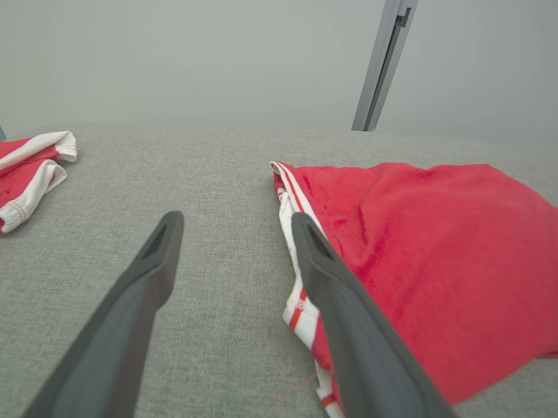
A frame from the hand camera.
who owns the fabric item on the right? Can't tell from the photo.
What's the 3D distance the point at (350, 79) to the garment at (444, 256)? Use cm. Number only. 56.7
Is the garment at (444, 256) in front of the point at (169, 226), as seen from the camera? No
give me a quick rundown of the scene Two dark gripper fingers reach in over a grey, textured surface. A large piece of red fabric with white striped trim lies on the right, and part of a similar red and white piece shows at the left edge. Behind the surface is a plain pale wall with a metal strip or post near the top.
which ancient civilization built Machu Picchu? The Inca.
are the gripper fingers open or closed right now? They're open, with a clear gap between them.
